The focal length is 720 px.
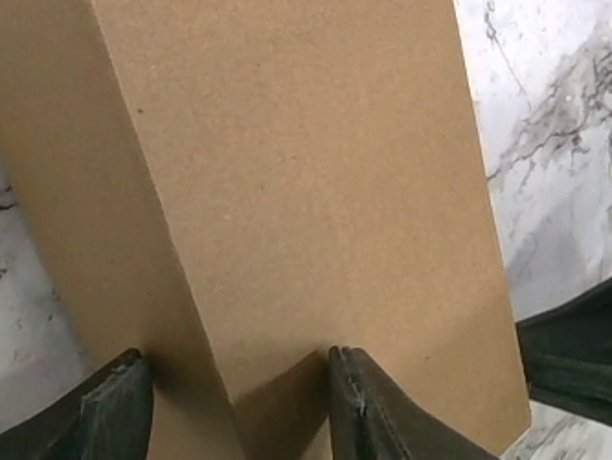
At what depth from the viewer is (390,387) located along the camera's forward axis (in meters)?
0.12

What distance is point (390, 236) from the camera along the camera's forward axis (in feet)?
0.52

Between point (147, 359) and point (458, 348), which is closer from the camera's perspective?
point (147, 359)

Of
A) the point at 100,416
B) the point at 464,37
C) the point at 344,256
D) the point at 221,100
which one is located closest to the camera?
the point at 100,416

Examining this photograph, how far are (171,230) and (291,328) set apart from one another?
0.03 m

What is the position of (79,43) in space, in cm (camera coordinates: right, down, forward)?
(-3.7, -3.0, 11.8)

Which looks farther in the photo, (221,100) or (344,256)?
(344,256)

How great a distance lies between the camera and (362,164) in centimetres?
15.1

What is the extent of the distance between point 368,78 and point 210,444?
8.1 cm

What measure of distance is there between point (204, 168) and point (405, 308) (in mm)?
61

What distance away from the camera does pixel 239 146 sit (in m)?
0.13

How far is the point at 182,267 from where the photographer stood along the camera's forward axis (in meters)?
0.12

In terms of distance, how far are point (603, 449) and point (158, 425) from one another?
25.8 cm

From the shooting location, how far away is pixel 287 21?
137 mm

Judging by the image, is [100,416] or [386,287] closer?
[100,416]

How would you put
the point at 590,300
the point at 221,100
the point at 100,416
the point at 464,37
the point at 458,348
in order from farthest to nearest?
the point at 464,37
the point at 590,300
the point at 458,348
the point at 221,100
the point at 100,416

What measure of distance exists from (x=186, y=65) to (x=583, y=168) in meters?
0.24

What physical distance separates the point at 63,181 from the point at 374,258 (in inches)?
2.58

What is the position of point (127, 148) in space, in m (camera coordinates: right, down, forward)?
(-0.030, -0.014, 0.120)

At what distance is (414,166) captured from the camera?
0.16m

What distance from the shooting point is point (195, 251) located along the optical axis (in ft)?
0.41

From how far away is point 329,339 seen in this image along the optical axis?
0.15m

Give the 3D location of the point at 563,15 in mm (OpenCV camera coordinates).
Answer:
(103, -86, 299)
